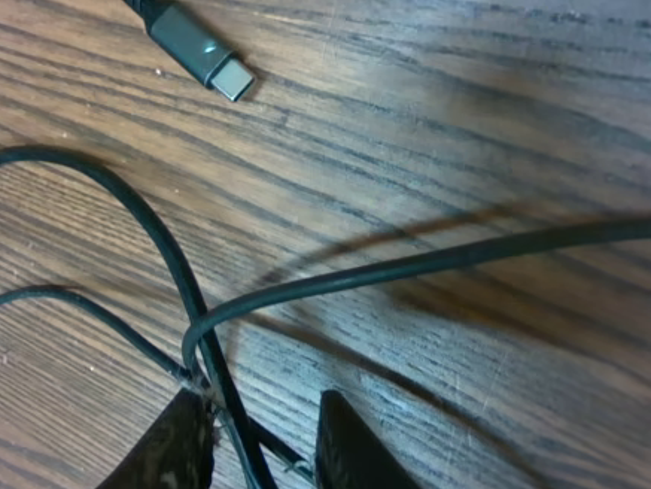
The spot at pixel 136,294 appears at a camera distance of 0.140 metres.
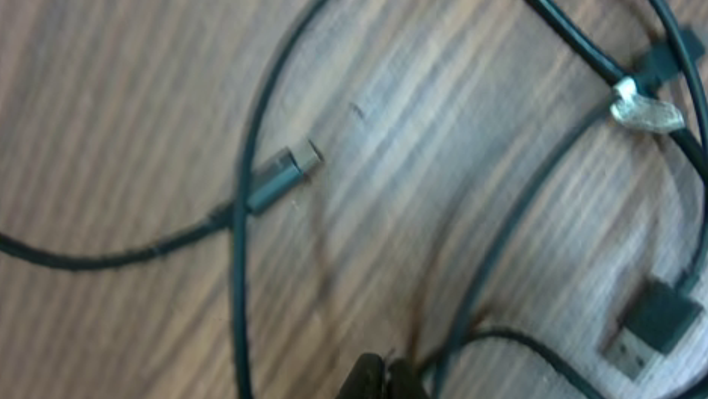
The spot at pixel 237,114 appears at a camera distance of 0.168 metres.
